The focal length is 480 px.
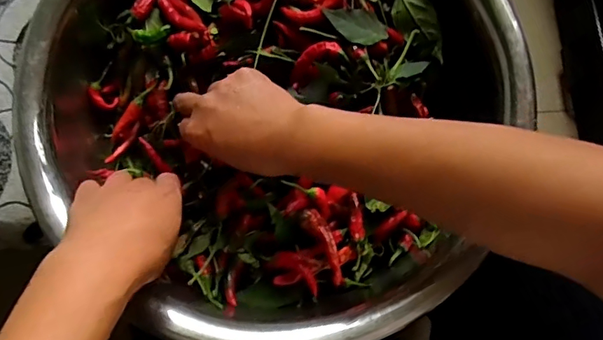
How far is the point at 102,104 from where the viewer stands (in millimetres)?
438

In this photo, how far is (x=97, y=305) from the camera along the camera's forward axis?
0.25m

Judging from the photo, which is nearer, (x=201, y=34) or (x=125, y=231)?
(x=125, y=231)

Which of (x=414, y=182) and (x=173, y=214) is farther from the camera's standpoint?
(x=173, y=214)

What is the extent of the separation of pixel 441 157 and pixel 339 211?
0.15 meters

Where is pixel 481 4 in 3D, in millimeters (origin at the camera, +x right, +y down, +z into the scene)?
(151, -138, 400)

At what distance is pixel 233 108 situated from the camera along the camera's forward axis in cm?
35.0

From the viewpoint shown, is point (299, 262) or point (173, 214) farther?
point (299, 262)

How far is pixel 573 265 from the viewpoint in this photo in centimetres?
24.8

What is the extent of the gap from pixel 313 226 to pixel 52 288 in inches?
8.07

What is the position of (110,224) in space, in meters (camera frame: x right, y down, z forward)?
(-0.116, 0.033, 0.290)

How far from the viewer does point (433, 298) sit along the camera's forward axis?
330 mm

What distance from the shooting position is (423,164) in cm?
27.8

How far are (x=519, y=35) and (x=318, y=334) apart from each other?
0.28m

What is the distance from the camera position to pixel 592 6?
2.659ft

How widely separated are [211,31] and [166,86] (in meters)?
0.06

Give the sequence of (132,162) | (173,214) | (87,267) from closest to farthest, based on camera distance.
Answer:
(87,267) < (173,214) < (132,162)

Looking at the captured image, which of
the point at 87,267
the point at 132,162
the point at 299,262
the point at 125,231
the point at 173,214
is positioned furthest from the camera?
the point at 132,162

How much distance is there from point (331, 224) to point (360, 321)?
0.10 metres

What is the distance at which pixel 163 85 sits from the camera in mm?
426

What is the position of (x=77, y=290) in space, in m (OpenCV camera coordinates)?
(-0.116, 0.062, 0.248)

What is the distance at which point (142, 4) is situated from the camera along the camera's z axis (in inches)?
16.94

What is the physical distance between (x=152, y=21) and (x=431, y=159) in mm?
296
